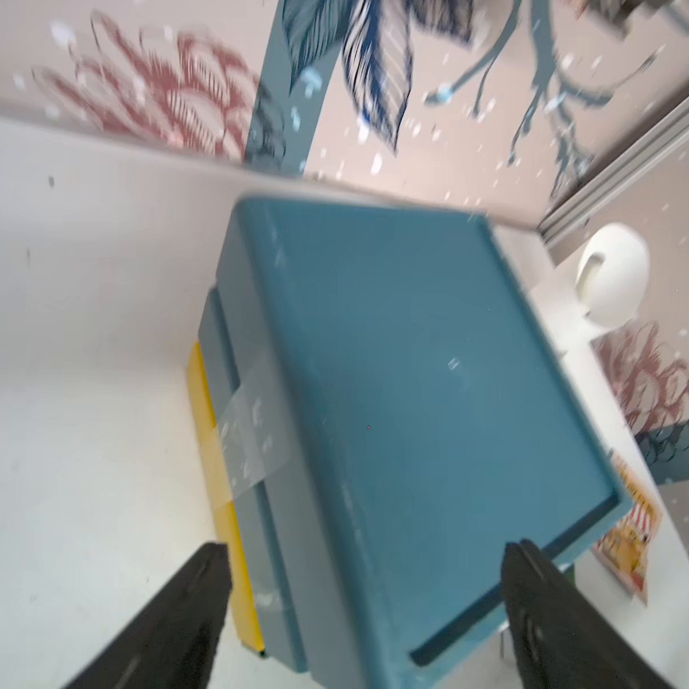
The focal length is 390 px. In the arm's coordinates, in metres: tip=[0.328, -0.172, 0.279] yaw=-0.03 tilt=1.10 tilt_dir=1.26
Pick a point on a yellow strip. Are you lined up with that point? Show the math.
Yellow strip: at (246, 623)
Going straight down, the gripper lands at: (202, 581)
Offset right in the image ≈ 0.028 m
Offset up in the image ≈ -0.023 m
Image right, in the arm's axes = (cos(yaw), sin(yaw)) = (cos(-0.03), sin(-0.03)) = (1.000, -0.030)
Image up, in the arm's axes = (-sin(yaw), cos(yaw)) = (0.030, 1.000)
Move = offset right × image right + offset up × image up = 0.028 × (1.000, -0.030) + (-0.023) × (0.030, 1.000) = (0.027, -0.024) m
New position = tip + move = (0.328, -0.172) + (0.027, -0.024) = (0.355, -0.196) m
Length of the move = √(0.027² + (-0.024)²) = 0.036 m
Lined up (within 0.02 m)? 0.036 ≥ 0.02, so no
